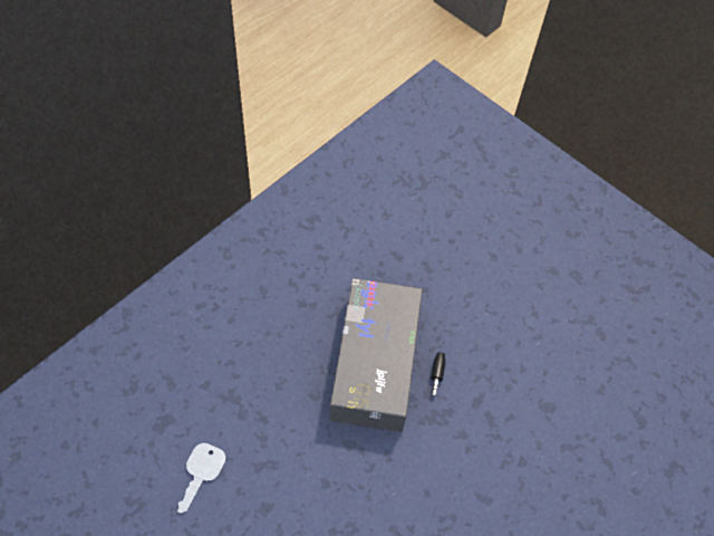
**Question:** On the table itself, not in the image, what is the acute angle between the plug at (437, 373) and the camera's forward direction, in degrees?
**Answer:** 7

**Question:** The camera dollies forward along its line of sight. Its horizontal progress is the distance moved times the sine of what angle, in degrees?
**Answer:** 31

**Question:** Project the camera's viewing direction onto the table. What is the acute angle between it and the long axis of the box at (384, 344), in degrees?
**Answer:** 4

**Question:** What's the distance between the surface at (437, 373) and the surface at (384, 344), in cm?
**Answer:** 5

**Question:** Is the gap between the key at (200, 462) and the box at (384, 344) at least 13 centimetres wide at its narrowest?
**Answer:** no

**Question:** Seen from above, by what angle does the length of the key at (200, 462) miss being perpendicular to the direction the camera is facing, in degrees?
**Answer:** 67

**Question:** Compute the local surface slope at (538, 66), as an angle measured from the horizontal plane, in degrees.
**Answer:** 90

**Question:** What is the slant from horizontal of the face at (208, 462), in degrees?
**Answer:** 0

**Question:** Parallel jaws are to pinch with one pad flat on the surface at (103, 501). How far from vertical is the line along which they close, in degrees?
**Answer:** 0

